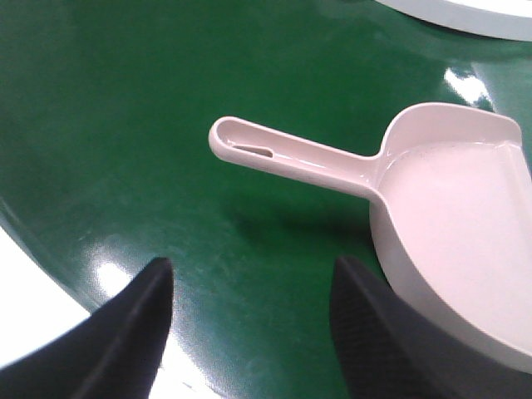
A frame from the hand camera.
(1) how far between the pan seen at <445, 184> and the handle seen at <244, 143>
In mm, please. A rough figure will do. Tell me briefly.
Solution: ~202 mm
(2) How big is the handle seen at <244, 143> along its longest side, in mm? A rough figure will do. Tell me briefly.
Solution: Somewhere around 119 mm.
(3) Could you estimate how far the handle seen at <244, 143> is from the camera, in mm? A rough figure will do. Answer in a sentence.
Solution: The depth is 274 mm.
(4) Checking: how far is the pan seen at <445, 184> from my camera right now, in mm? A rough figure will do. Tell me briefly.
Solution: 368 mm or so.
